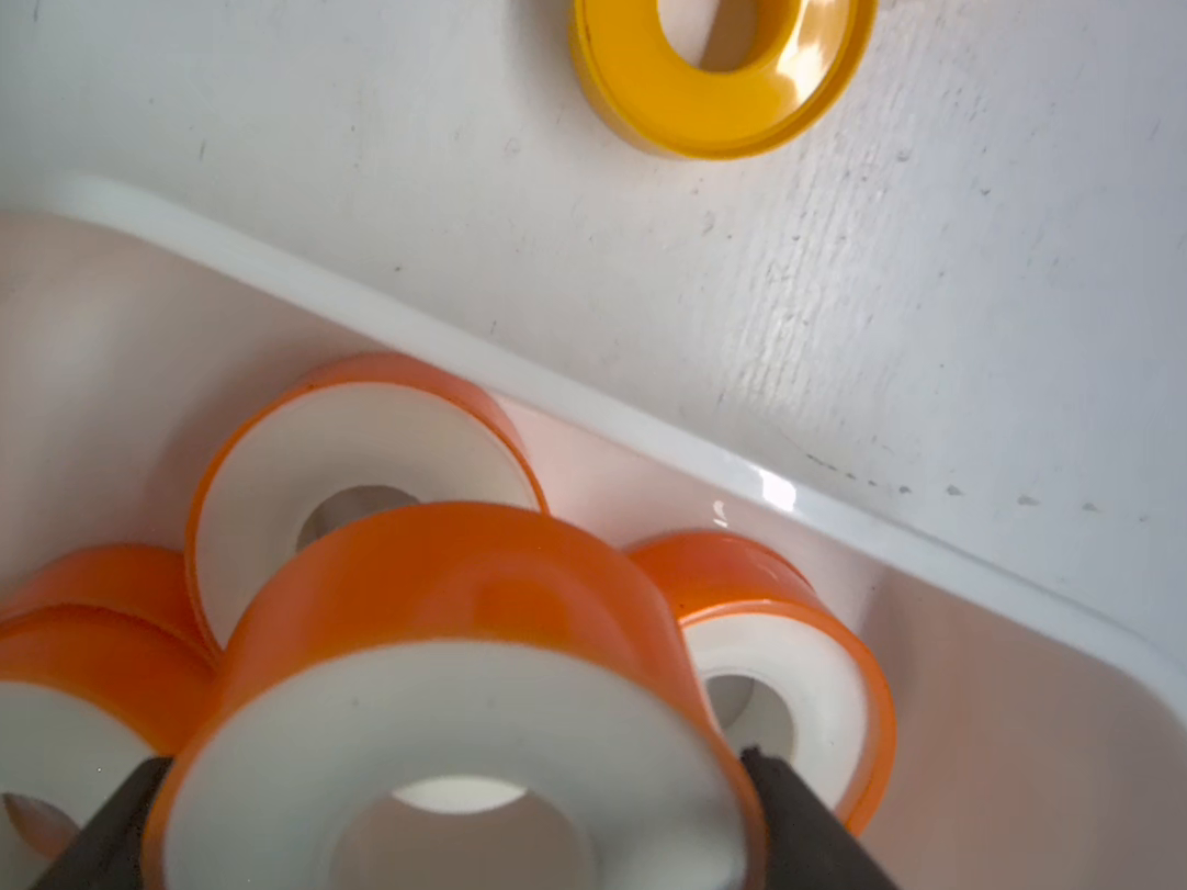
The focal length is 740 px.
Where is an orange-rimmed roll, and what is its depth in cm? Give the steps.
Location: (460, 640)
Endpoints: (170, 774), (744, 774)
Size in pixels = 744 - 170 = 574 px
True size ~ 6.1 cm
Depth = focal length * true size / size in pixels = 740 * 6.1 / 574 = 7.9 cm
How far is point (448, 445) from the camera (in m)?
0.137
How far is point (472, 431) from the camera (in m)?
0.136
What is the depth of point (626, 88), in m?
0.139
